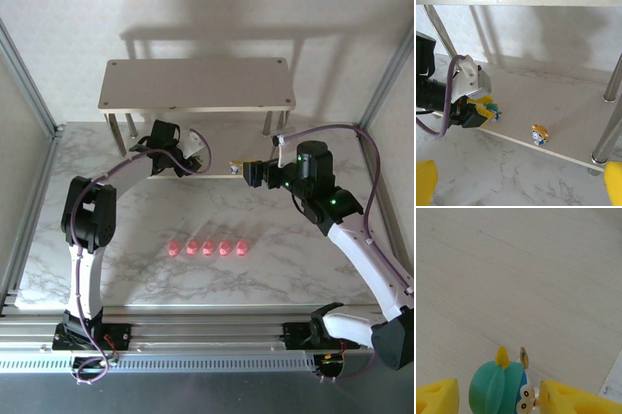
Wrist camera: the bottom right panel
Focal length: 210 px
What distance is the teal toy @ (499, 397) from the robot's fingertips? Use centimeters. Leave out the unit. 1.9
